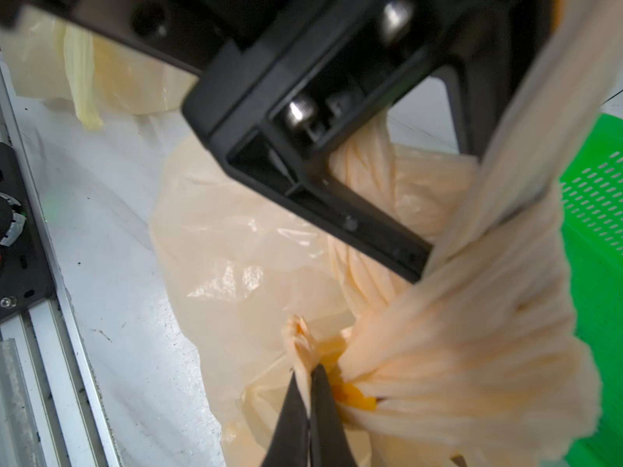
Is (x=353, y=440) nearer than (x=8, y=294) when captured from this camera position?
Yes

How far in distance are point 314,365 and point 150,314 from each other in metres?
0.258

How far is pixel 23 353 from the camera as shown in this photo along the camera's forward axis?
0.261 meters

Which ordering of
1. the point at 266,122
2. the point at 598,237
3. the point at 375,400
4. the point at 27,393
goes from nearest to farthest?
1. the point at 266,122
2. the point at 375,400
3. the point at 27,393
4. the point at 598,237

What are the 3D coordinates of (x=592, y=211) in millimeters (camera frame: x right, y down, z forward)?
(315, -23, 297)

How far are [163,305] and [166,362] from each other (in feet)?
0.178

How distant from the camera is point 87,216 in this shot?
11.85 inches

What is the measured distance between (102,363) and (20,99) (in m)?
0.345

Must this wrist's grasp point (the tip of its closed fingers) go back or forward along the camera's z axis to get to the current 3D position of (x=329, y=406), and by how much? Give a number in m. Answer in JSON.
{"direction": "back", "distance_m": 0.022}

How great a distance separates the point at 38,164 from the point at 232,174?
41.0cm

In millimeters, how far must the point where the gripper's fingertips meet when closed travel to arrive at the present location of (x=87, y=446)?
293

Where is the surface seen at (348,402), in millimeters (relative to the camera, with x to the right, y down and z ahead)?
(12, 53, 88)

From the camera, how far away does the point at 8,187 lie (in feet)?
0.968

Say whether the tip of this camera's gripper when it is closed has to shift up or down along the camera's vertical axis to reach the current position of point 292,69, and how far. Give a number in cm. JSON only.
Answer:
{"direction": "up", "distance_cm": 8.2}

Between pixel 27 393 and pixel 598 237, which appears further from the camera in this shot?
pixel 598 237

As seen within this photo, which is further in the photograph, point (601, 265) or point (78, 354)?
point (601, 265)

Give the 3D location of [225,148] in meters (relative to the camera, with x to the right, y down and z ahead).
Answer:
(-0.020, -0.018, 0.060)

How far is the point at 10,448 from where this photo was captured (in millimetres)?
237

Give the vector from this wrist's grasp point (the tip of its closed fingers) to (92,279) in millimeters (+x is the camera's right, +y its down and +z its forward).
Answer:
(-240, -4, 188)

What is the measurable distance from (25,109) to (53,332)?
0.276m

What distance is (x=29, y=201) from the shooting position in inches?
11.88

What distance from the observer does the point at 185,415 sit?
0.254 metres

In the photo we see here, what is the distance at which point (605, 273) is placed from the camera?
0.314 meters

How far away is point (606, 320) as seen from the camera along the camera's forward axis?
0.299m

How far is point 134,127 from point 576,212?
0.550 metres

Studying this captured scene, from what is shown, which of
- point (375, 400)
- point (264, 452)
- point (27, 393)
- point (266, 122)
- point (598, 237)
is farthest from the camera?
point (598, 237)

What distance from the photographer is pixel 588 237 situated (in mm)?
313
